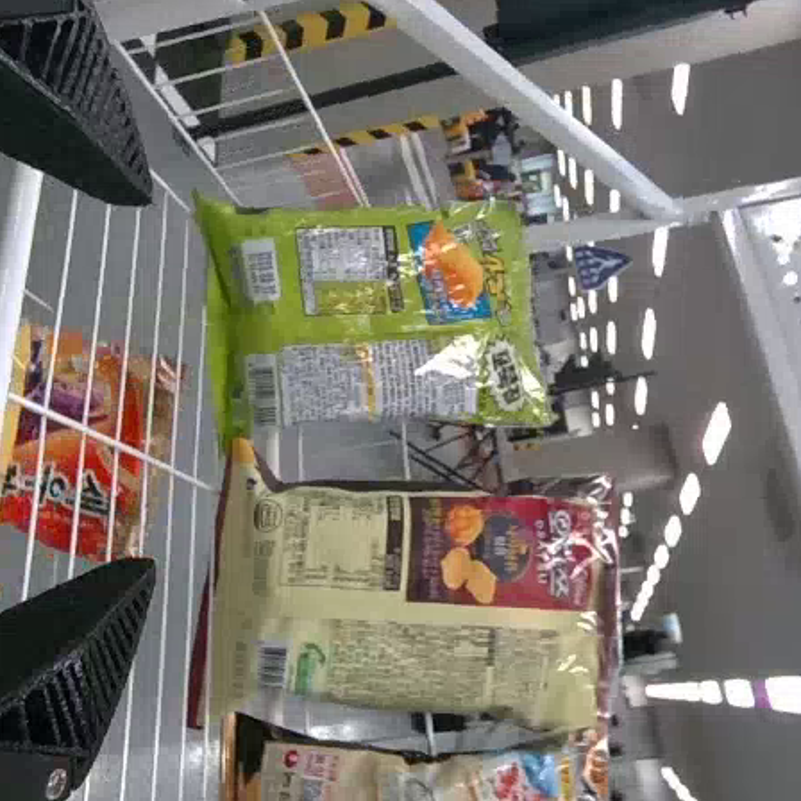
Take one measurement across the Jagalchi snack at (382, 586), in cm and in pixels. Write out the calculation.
True span ~ 23.3 cm
Edges: (219, 577), (616, 599)
Span in pixels = sqrt((616 - 219)**2 + (599 - 577)**2) = 398 px
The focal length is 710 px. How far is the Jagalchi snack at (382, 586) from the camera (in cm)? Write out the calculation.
Depth = focal length * true span / span in pixels = 710 * 23.3 / 398 = 41.6 cm
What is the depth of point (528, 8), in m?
2.25
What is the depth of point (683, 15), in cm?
221.1
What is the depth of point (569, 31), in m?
2.26
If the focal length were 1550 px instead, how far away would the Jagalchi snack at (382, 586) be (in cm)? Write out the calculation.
Depth = focal length * true span / span in pixels = 1550 * 23.3 / 398 = 90.7 cm
